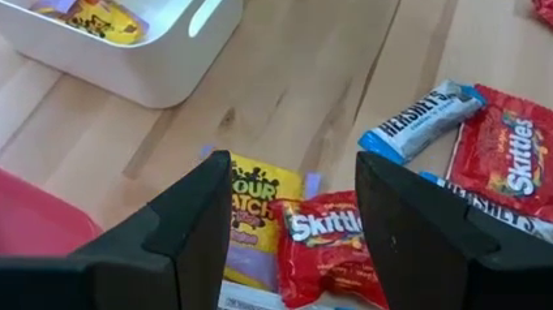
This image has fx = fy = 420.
[request] If a scanner swept across the photo starting from its right edge, which would it reach first, the red packet at (518, 143) or the yellow Sour Patch packet at (266, 183)?
[reply] the red packet
[request] If the yellow Sour Patch packet at (266, 183) were pushed directly away from the red packet at (518, 143), would it move to the right or left in the image?
[reply] left
